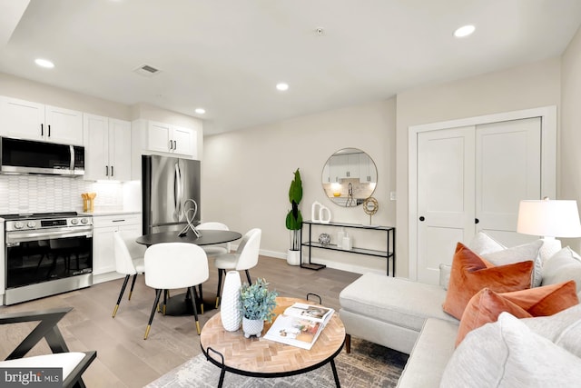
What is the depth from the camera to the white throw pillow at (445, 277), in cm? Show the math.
Opposite edges: (445, 264), (445, 290)
Actual size parallel to the image plane ≈ 20.6 cm
Size in the image = 290 - 264 = 26 px
Focal length ≈ 290 px
Distance from the camera = focal length * actual size / size in the image = 290 * 20.6 / 26 = 229.8 cm
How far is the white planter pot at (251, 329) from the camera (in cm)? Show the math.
Opposite edges: (241, 326), (264, 326)
Actual size parallel to the image plane ≈ 11.9 cm
Size in the image = 264 - 241 = 23 px
Distance from the camera = focal length * actual size / size in the image = 290 * 11.9 / 23 = 150.0 cm
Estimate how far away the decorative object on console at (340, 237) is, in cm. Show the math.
Opposite edges: (342, 227), (339, 247)
Actual size parallel to the image plane ≈ 31.5 cm
Size in the image = sqrt((342 - 339)^2 + (247 - 227)^2) = 20 px
Distance from the camera = focal length * actual size / size in the image = 290 * 31.5 / 20 = 456.8 cm
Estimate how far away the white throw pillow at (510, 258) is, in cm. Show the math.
Opposite edges: (481, 256), (541, 256)
Actual size parallel to the image plane ≈ 35.6 cm
Size in the image = 541 - 481 = 60 px
Distance from the camera = focal length * actual size / size in the image = 290 * 35.6 / 60 = 172.1 cm
